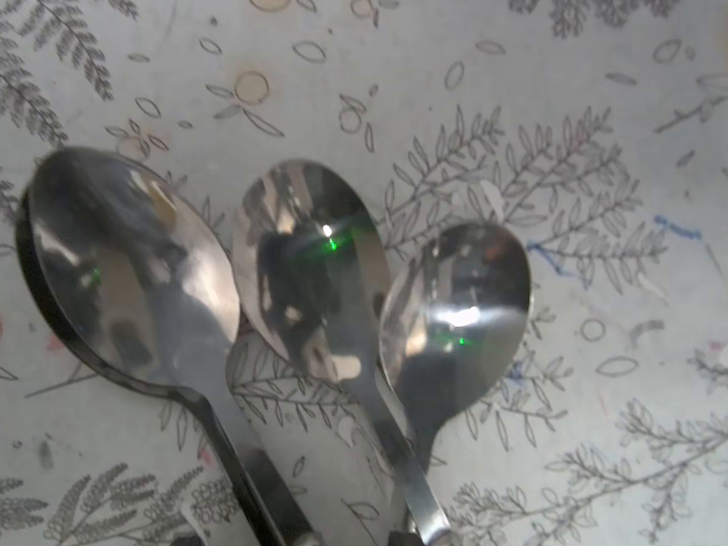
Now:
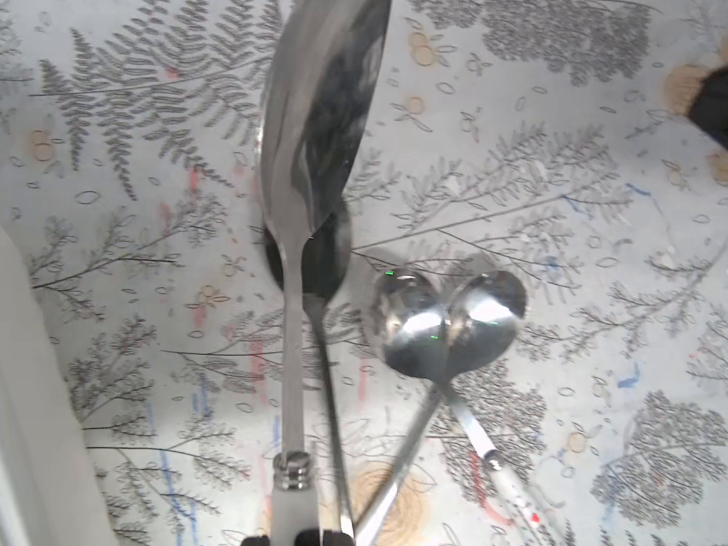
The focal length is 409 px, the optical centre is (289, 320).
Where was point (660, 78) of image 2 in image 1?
[722, 16]
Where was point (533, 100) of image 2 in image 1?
[479, 68]
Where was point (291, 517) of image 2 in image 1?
moved
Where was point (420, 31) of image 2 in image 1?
out of view
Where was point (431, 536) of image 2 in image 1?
out of view
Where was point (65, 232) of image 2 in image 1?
out of view
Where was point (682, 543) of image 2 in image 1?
out of view
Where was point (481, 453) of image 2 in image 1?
out of view
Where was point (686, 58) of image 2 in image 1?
out of view
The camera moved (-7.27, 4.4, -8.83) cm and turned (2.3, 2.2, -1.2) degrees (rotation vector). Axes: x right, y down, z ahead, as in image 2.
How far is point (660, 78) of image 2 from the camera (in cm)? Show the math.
In image 1: (722, 16)
Lens distortion: small, but non-square pixels can throw off triangulation
Estimated depth ≈ 20.7 cm
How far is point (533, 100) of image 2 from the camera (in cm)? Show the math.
In image 1: (479, 68)
Lens distortion: small, but non-square pixels can throw off triangulation
Estimated depth ≈ 20.1 cm
